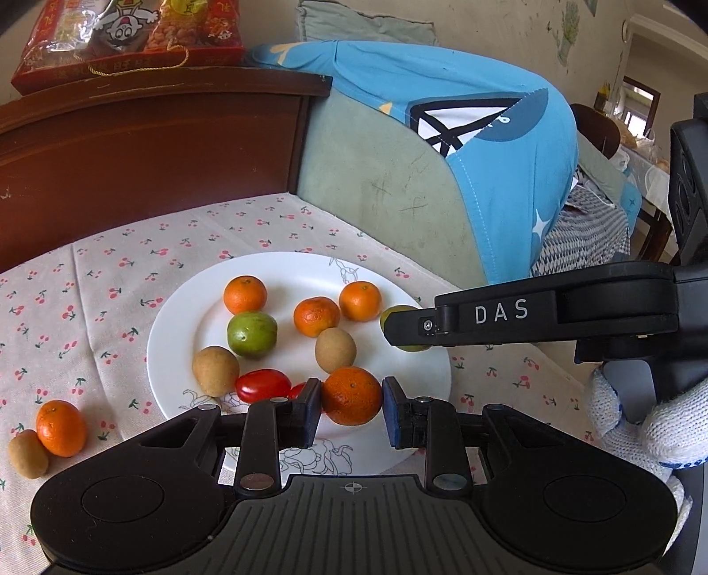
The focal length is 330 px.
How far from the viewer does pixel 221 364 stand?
166 mm

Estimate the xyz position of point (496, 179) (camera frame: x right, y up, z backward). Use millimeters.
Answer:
(115, 103, -238)

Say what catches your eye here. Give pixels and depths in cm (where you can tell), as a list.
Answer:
- green fruit [250,333]: 18.8 cm
- red snack bag [128,40]
- white plate [274,270]: 26.9 cm
- brown fruit [27,453]
- tangerine [60,428]
- blue cloth [486,146]: 23.3 cm

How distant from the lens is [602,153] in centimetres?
122.3

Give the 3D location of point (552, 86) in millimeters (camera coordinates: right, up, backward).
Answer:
(165, 183, -193)

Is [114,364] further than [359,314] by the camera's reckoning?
No

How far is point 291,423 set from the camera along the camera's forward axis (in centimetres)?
10.2

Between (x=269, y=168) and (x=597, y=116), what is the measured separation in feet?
5.767

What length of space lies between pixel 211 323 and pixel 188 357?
3.6cm

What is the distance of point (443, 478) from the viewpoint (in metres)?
0.062

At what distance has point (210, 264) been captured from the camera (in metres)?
0.273

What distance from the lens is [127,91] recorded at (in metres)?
0.207

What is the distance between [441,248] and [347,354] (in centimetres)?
15.8

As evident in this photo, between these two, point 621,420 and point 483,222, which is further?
point 483,222

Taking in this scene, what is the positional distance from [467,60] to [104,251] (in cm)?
38.0

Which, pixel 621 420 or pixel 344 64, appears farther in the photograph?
pixel 344 64

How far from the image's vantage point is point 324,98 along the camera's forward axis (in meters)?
0.365

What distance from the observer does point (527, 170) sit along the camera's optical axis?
0.716ft
